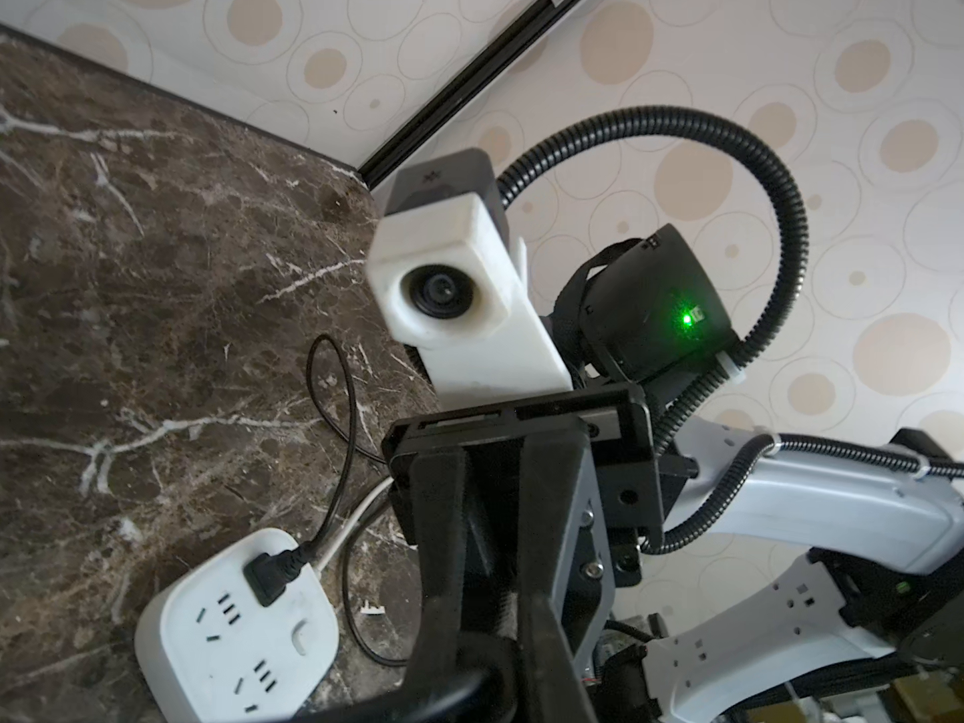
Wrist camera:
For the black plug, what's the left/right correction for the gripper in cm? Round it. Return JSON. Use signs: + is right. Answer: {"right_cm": -13}
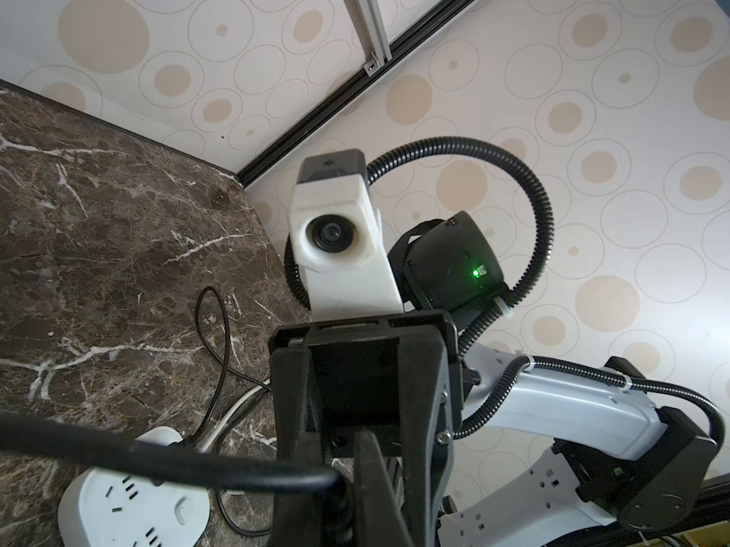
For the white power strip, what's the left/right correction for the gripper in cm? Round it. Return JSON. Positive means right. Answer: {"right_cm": -16}
